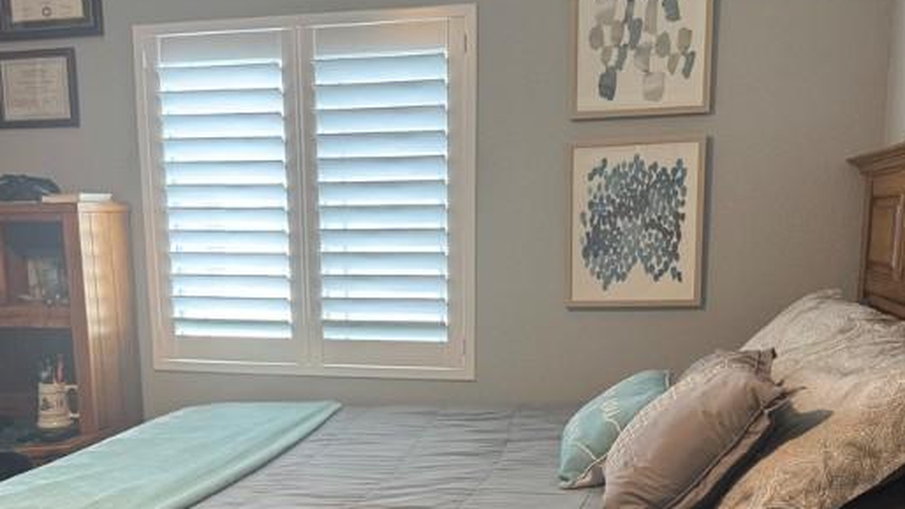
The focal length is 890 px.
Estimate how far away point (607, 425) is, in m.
2.018
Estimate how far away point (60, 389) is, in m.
3.145
